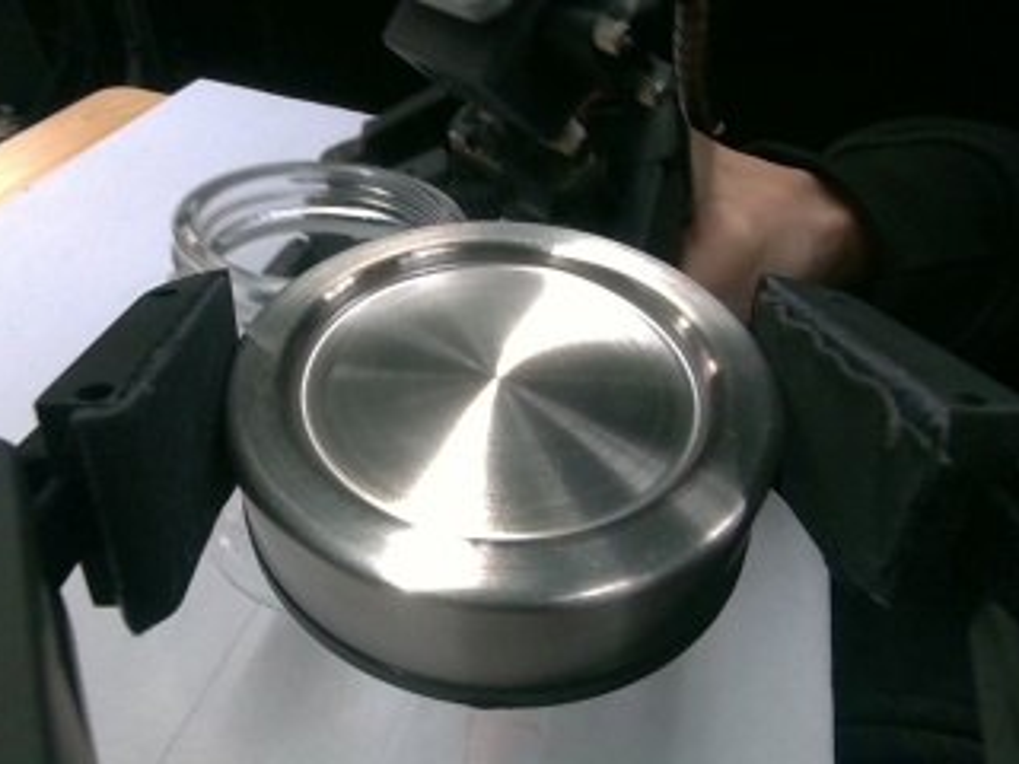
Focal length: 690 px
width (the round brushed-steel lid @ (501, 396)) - 6.7 cm.
